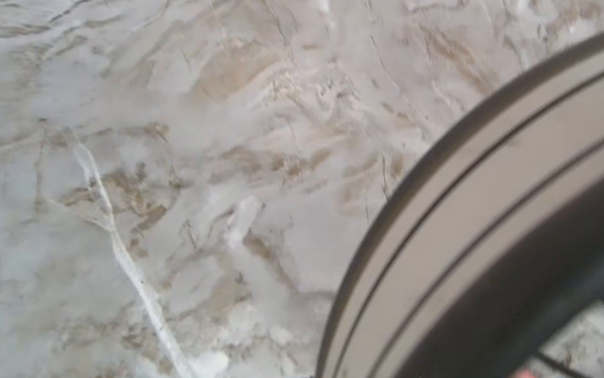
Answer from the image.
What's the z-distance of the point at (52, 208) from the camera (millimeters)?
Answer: 252
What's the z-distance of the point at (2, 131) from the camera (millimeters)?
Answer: 260
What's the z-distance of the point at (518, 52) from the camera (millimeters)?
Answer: 341
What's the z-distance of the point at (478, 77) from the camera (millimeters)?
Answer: 326
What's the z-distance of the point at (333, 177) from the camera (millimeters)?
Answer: 282
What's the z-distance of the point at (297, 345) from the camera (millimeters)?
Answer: 250
